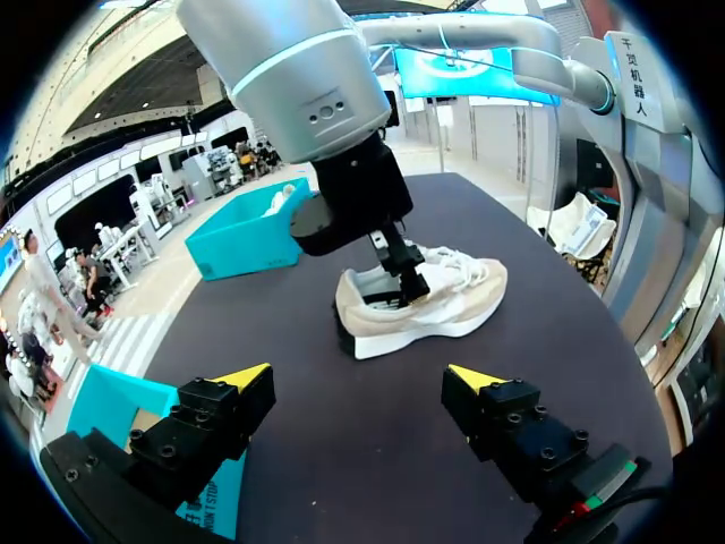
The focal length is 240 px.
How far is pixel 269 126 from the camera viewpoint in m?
0.13

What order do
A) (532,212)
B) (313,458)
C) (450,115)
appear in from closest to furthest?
(313,458) < (532,212) < (450,115)

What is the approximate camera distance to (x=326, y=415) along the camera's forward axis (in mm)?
269

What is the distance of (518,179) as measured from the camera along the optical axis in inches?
122.91

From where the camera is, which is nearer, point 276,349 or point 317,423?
point 317,423

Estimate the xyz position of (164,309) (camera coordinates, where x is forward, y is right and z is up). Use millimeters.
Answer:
(1942, -2108, -345)

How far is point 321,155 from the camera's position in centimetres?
14.6

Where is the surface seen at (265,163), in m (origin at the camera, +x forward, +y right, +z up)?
(6.561, -2.981, 3.614)

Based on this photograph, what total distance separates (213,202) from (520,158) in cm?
737.1

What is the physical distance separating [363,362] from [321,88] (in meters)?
0.32

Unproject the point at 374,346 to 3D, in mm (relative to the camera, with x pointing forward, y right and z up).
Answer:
(322, 20, -94)

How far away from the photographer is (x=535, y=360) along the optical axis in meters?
0.26

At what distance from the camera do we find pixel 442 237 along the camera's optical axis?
560 millimetres

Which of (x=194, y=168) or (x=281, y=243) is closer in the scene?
(x=281, y=243)

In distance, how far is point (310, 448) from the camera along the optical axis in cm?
23.3

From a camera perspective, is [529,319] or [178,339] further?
[178,339]

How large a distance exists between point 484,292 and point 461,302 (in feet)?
0.13

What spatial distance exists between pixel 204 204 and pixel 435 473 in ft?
25.59

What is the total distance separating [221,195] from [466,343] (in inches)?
300.96

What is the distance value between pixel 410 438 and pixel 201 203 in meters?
8.06

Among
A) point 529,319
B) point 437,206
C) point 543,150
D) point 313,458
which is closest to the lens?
point 313,458

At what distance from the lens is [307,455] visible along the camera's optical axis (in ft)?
0.74

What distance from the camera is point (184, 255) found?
305.2 centimetres
